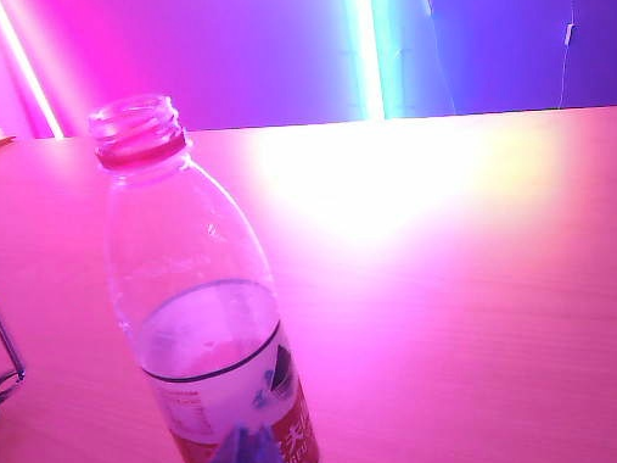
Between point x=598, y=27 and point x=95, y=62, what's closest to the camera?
Point x=598, y=27.
